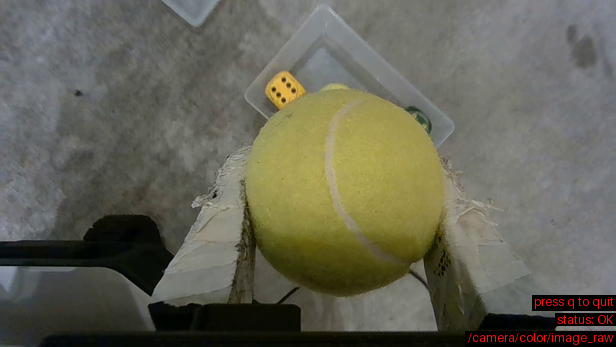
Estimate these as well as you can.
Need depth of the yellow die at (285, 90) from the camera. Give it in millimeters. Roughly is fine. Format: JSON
{"estimate_mm": 475}
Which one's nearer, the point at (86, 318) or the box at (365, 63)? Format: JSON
{"estimate": "point at (86, 318)"}
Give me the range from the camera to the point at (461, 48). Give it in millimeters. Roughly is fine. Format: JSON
{"estimate_mm": 511}
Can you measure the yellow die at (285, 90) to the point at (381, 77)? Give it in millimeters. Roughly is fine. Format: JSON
{"estimate_mm": 156}
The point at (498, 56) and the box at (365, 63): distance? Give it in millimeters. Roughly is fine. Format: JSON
{"estimate_mm": 226}
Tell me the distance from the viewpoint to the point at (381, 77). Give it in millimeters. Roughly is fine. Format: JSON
{"estimate_mm": 495}
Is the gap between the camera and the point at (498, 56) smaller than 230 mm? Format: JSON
{"estimate": false}
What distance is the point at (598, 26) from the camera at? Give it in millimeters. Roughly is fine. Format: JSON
{"estimate_mm": 500}
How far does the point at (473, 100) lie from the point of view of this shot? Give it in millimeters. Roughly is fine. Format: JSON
{"estimate_mm": 518}
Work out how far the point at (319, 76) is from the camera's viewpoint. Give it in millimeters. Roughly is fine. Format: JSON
{"estimate_mm": 524}
